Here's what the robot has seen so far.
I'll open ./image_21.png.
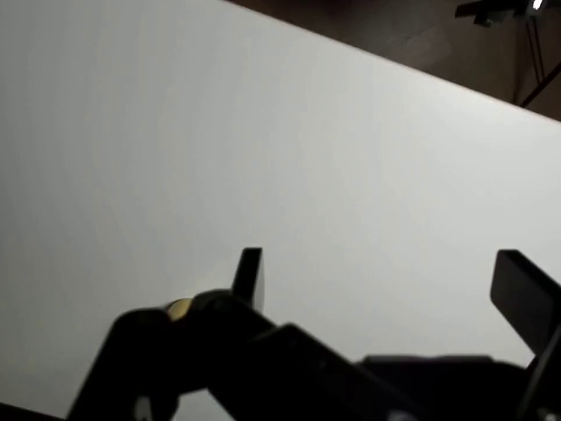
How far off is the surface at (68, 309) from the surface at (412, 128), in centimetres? about 62.3 cm
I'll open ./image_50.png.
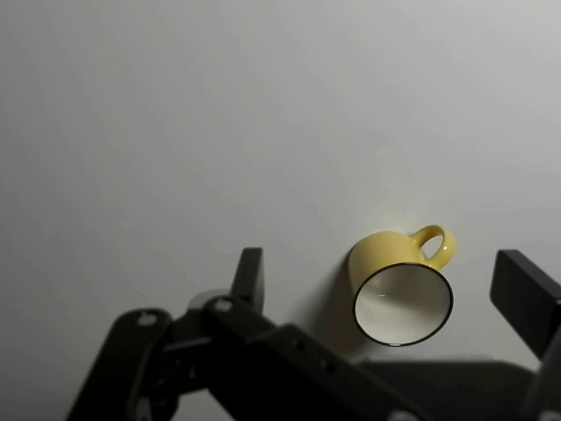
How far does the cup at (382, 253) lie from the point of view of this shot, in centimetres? about 41.0 cm
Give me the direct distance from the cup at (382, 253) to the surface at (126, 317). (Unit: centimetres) about 33.1 cm
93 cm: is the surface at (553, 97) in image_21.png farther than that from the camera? yep
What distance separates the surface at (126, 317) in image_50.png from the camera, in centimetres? about 11.0 cm
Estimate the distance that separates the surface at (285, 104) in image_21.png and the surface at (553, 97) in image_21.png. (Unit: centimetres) about 122.0 cm
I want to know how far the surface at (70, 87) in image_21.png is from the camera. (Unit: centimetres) about 58.1 cm
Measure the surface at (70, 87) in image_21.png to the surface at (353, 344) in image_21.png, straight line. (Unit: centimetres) about 58.2 cm
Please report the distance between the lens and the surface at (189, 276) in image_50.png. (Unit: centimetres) about 49.4 cm
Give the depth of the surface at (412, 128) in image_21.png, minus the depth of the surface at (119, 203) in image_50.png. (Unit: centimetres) 11.3 cm
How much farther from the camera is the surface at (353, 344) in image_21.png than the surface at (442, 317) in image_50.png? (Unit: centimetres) 31.6 cm
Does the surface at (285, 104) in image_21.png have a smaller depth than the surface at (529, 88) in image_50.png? nope
